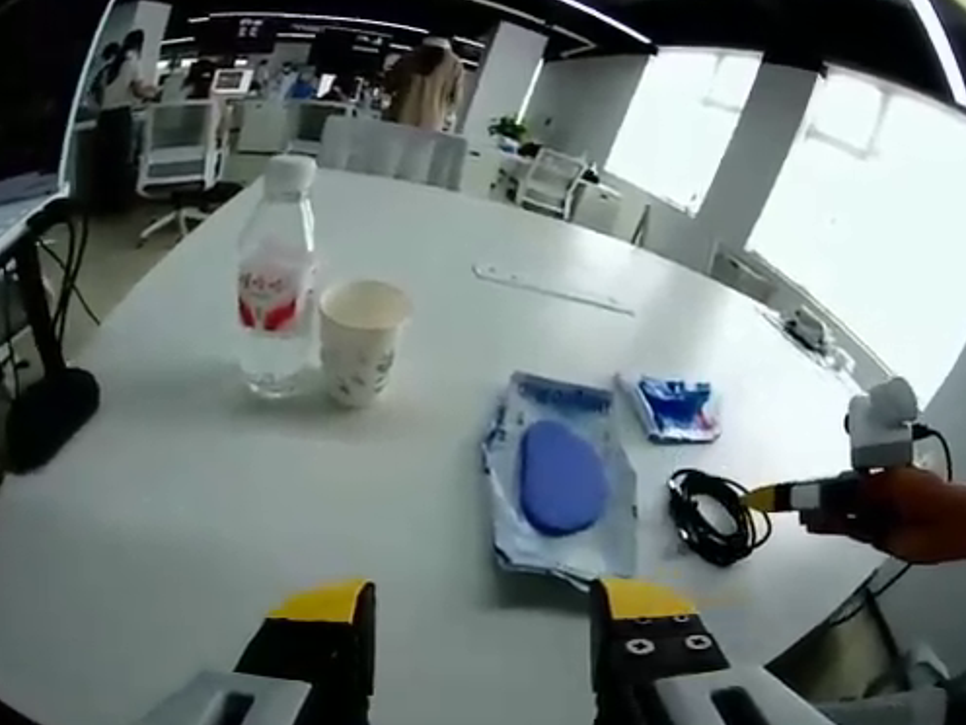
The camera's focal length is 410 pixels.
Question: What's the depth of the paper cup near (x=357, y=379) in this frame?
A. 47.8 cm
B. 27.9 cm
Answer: B.

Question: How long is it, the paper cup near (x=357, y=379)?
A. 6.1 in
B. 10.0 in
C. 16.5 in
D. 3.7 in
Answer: D.

